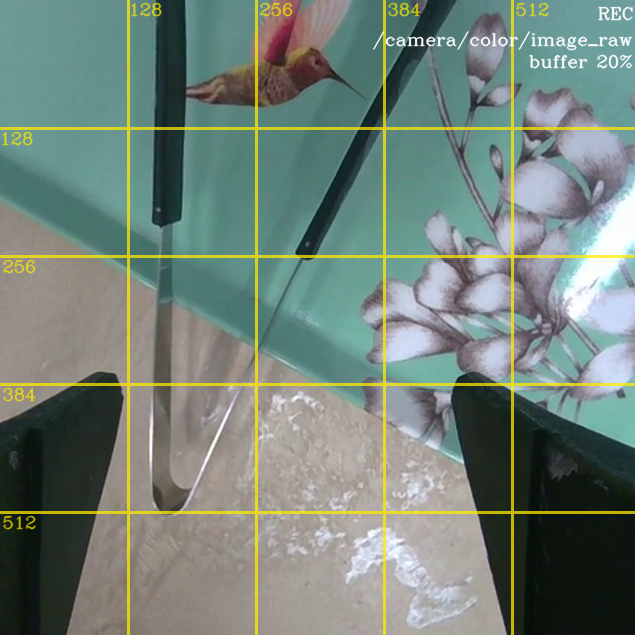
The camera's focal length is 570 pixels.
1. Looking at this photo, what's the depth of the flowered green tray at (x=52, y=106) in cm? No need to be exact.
around 21 centimetres
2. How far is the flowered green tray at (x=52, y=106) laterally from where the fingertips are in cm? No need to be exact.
left 9 centimetres
